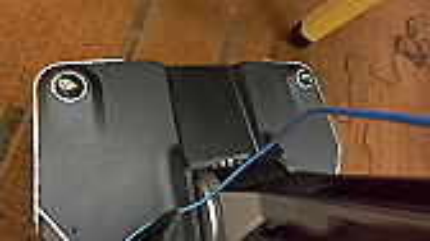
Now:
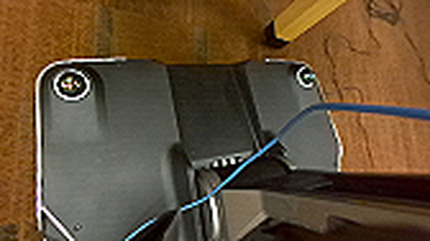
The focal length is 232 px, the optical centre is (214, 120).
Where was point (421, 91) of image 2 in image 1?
out of view
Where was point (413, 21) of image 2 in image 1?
out of view
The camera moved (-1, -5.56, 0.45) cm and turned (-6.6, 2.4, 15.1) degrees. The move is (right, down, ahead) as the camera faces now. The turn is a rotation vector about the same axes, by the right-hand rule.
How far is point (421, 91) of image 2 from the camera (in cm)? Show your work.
Same point in image 1: out of view, so can't triangulate
Depth ≈ 140.1 cm
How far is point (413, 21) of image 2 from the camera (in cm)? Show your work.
Same point in image 1: out of view, so can't triangulate
Depth ≈ 151.6 cm
